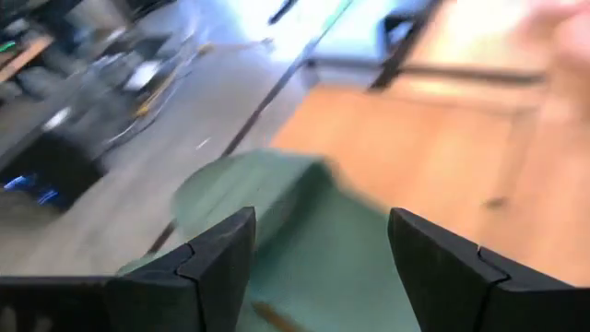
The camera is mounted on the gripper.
Next: pixel (117, 281) or pixel (158, 176), which is closer to the camera? Pixel (117, 281) is nearer the lens.
distance camera pixel (205, 74)
Roughly is fine. About 2.7 metres.
Estimate how far from the lens pixel (311, 132) is. Roughly is fine. It's roughly 0.5 metres from the lens.
